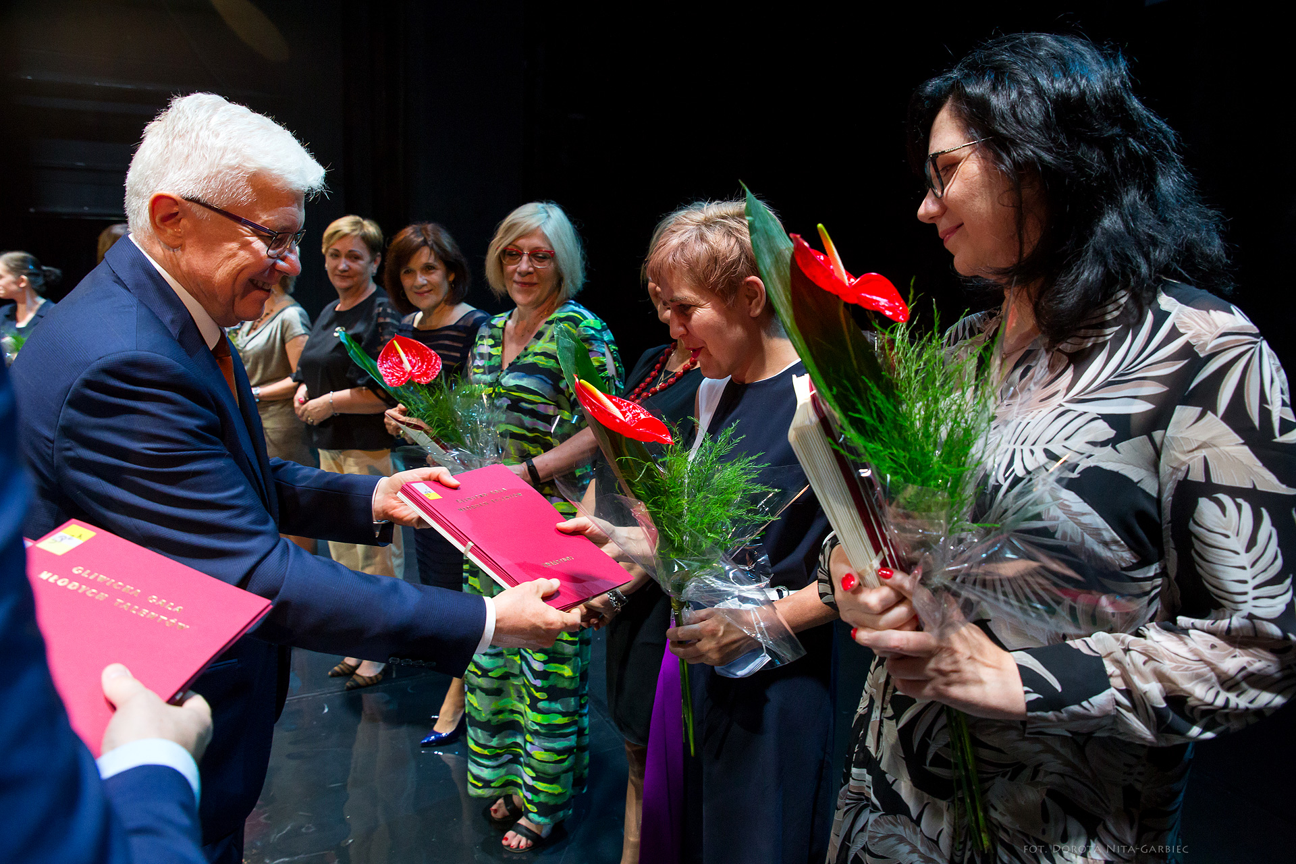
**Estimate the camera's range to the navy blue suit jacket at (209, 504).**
It's 37.6 in away.

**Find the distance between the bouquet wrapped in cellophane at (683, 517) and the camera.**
I'd estimate 39.7 in.

